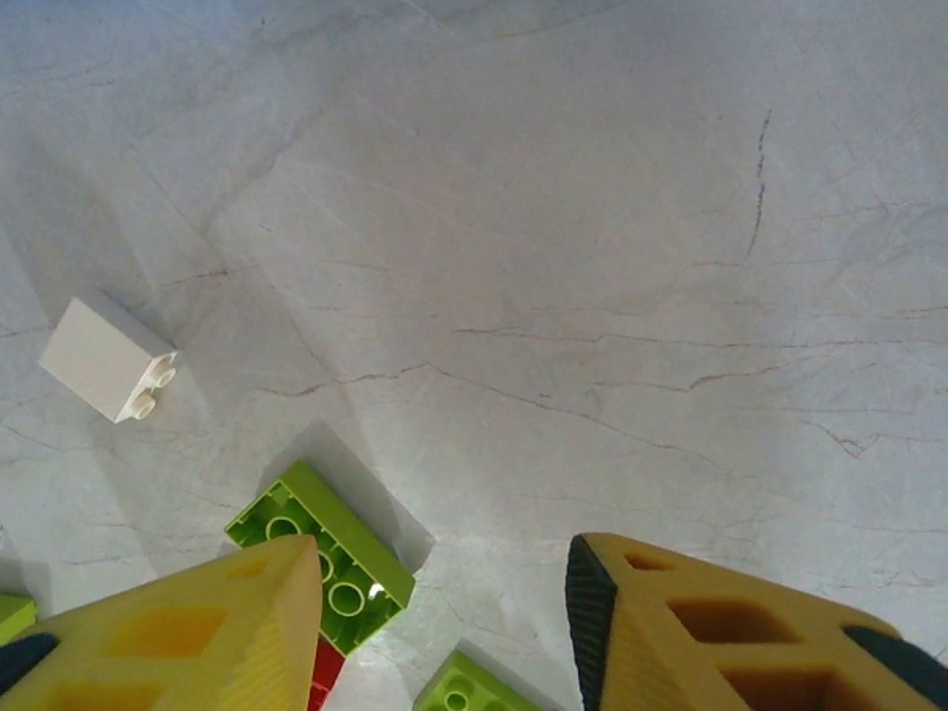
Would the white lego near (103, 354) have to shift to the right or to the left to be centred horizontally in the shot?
right
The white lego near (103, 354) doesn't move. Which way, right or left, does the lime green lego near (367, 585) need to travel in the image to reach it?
left
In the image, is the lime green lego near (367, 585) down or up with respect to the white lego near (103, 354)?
down
